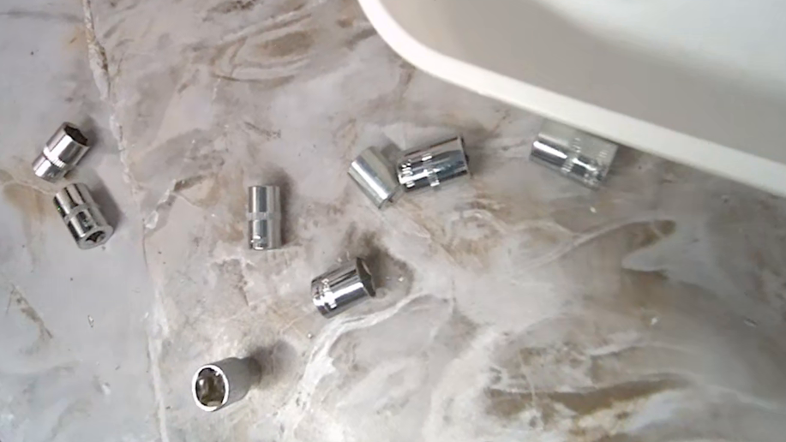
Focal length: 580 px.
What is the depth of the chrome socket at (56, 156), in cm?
27.1
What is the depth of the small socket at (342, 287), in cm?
22.7
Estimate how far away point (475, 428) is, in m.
0.214
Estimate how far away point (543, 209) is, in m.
0.211
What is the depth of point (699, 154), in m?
0.136
